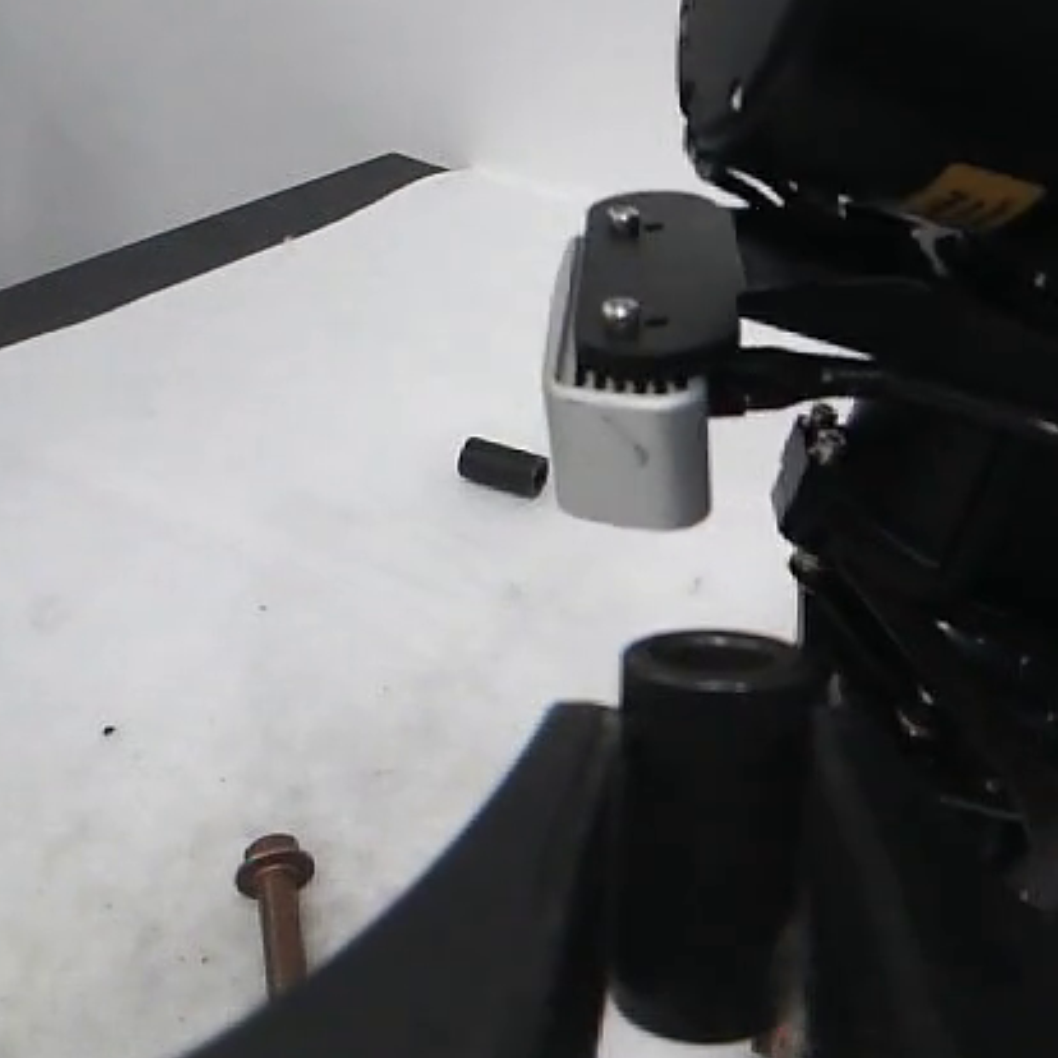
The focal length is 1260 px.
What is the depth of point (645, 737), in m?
0.108
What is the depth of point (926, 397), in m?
0.199
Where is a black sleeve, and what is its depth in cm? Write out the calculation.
Pixel: (709, 903)
Endpoints: (696, 1044), (726, 631)
Size in pixels = √((726 − 696)² + (1044 − 631)²) = 414 px
True size ≈ 3.5 cm
Depth = focal length × true size / size in pixels = 1260 × 3.5 / 414 = 10.7 cm
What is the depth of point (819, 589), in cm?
24.6
